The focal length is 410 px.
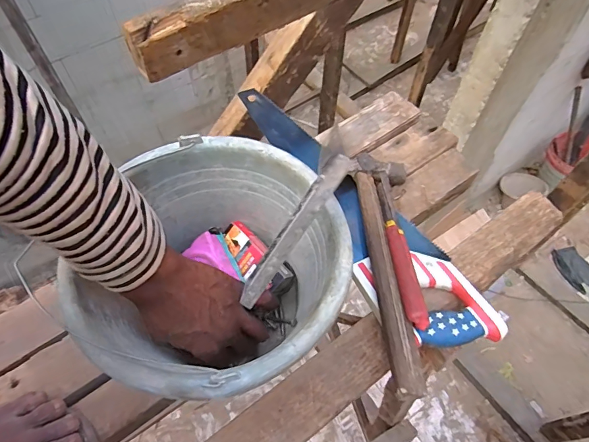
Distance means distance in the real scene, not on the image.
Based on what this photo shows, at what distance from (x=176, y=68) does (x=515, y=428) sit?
6.424ft

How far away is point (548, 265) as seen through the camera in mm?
2117

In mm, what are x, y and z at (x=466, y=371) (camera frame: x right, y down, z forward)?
(766, 670, 1815)

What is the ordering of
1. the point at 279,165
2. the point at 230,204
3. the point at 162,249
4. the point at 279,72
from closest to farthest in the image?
the point at 162,249
the point at 279,165
the point at 230,204
the point at 279,72

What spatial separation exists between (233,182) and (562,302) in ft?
7.272

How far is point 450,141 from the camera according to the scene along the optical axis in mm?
630

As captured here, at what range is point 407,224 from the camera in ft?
1.747

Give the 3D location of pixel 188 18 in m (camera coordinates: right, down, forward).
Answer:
(-0.104, -0.198, 0.408)

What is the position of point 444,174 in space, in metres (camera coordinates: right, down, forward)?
(0.216, -0.066, 0.594)

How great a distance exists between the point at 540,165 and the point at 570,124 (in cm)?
27.8

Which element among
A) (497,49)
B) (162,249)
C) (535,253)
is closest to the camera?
(162,249)

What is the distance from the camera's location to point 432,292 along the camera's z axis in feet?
1.619

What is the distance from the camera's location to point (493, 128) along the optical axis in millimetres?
1614

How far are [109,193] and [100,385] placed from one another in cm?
27.5

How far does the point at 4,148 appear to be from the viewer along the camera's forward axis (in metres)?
0.211

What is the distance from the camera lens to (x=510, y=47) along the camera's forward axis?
1186mm

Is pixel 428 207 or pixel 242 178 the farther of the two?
pixel 428 207

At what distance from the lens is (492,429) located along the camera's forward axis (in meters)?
1.765

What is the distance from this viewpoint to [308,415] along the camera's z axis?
0.420 m

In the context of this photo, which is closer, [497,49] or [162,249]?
[162,249]

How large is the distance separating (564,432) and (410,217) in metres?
1.570

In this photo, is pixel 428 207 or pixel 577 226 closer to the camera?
pixel 428 207

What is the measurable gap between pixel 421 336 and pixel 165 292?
10.53 inches
